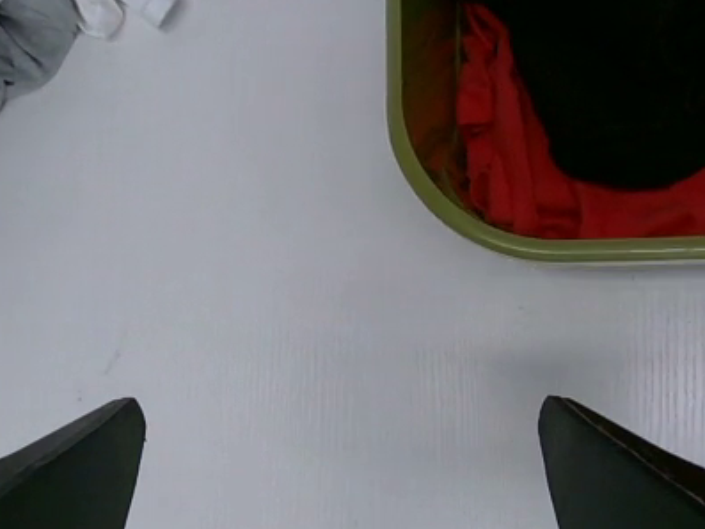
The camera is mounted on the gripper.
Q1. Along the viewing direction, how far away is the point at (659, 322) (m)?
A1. Approximately 0.425 m

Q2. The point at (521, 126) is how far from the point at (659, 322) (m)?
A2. Approximately 0.158 m

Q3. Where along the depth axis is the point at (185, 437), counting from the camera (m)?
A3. Approximately 0.509 m

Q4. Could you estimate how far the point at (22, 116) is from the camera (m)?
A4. Approximately 0.607 m

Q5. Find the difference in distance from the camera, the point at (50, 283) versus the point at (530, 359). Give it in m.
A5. Approximately 0.127 m

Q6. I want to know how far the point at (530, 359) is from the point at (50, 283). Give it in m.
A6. Approximately 0.388 m

